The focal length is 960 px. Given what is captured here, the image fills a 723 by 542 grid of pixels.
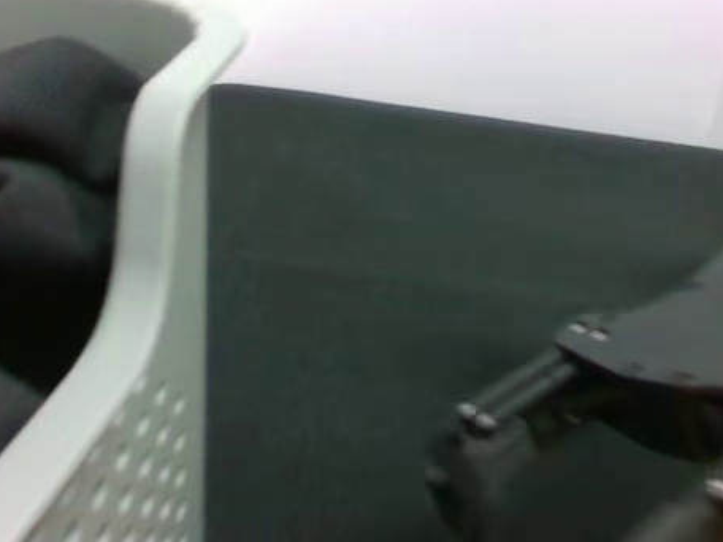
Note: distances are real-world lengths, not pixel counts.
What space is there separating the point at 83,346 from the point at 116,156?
38mm

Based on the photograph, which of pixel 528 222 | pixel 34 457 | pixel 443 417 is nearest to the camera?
pixel 34 457

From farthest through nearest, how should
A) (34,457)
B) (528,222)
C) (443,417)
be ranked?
(528,222) → (443,417) → (34,457)

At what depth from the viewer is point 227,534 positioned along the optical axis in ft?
1.099

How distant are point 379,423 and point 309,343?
0.063 m

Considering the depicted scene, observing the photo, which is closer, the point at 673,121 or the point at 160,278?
the point at 160,278

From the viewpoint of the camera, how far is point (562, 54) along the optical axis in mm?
658

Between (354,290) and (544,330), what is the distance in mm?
95

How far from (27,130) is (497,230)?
0.394m

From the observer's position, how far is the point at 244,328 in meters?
0.446

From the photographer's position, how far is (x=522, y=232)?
0.544 metres

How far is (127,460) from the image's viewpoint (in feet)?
0.536

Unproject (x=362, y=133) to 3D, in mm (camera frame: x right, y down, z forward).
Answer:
(1, -93, 654)

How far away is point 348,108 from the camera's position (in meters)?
0.690

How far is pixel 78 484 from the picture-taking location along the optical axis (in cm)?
14.4

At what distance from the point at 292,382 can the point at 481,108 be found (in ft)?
1.094

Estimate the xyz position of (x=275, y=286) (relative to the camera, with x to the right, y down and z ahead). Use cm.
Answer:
(-4.3, 0.8, 47.9)

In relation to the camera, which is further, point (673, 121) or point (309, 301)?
point (673, 121)

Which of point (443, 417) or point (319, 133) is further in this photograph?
point (319, 133)

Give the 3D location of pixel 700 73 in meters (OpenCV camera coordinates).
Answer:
(0.228, -0.133, 0.659)

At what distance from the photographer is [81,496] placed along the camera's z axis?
0.146 m

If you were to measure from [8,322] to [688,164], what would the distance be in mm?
558

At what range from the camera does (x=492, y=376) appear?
1.395 feet
